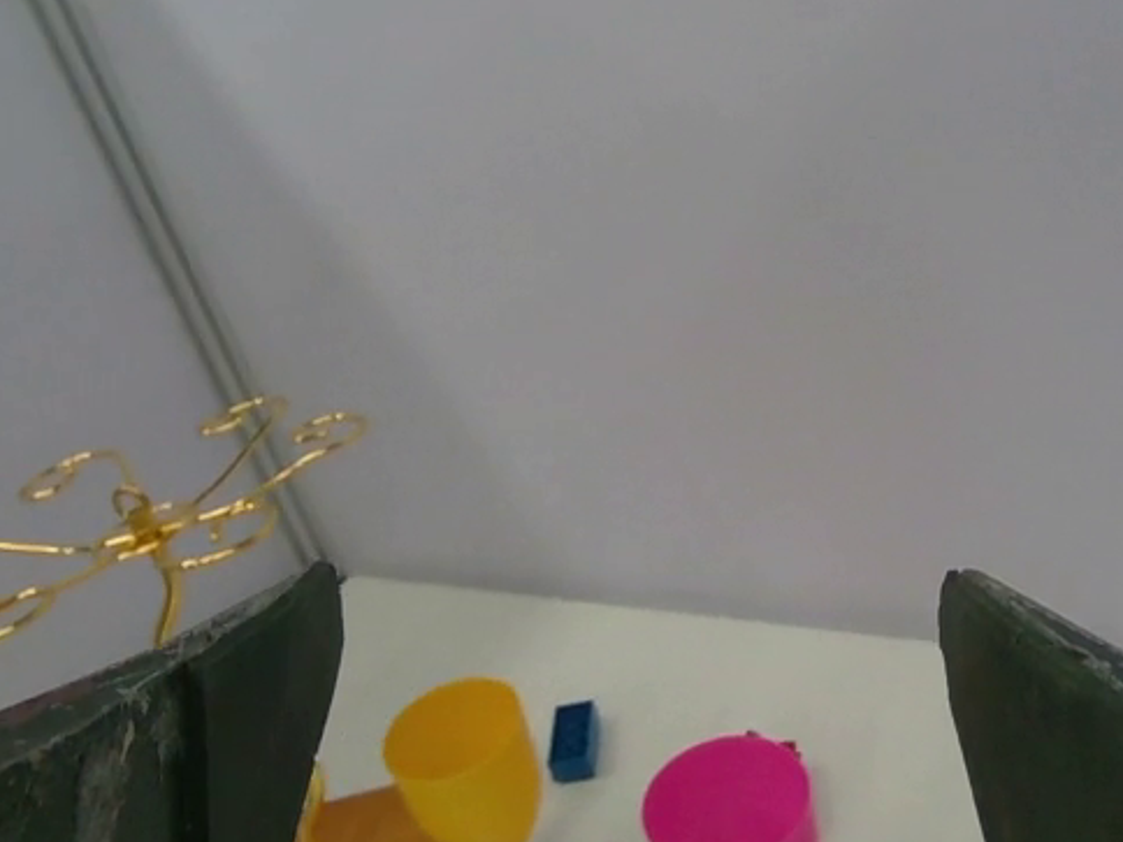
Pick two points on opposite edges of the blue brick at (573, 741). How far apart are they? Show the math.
Physical size ≈ 6.0 cm
Endpoints: (573, 703), (573, 782)
Size in pixels = 782 - 703 = 79 px
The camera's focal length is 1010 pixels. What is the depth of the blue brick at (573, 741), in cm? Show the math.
Depth = focal length · physical size / size in pixels = 1010 · 6.0 / 79 = 76.7 cm
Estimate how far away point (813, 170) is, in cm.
64.9
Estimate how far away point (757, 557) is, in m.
0.839
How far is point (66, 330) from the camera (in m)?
0.888
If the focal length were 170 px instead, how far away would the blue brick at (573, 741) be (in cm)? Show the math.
Depth = focal length · physical size / size in pixels = 170 · 6.0 / 79 = 12.9 cm
